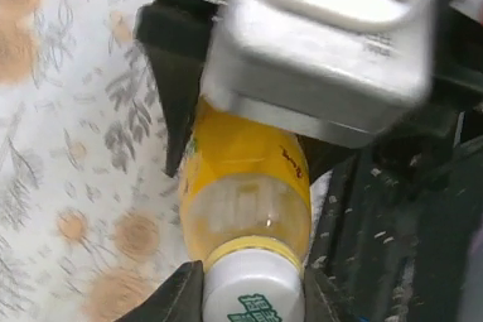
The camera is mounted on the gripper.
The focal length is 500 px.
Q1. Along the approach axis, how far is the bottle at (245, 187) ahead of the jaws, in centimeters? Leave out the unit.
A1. 3.5

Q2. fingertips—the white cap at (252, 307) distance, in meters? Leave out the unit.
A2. 0.015

